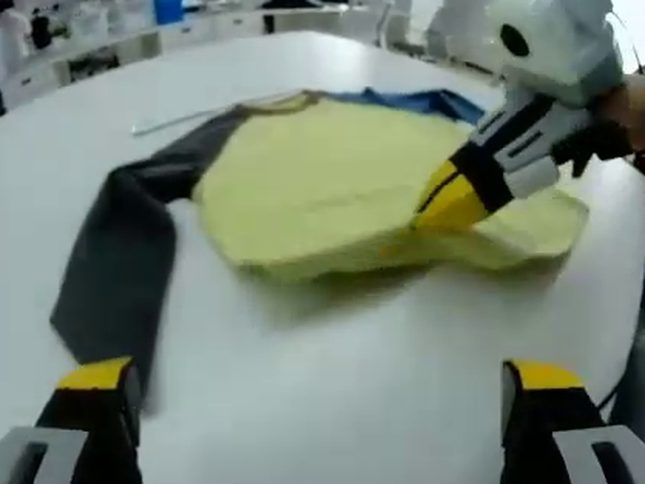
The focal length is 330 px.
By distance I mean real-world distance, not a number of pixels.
- dist the spot at 270,80 to the spot at 383,201: 394mm
- dist the spot at 442,342 to the spot at 406,302: 37mm
- dist the spot at 516,327 to the spot at 68,285: 331mm
- farther from viewpoint the spot at 489,393 vs the spot at 383,201: the spot at 383,201
- the spot at 406,302 depth: 210mm
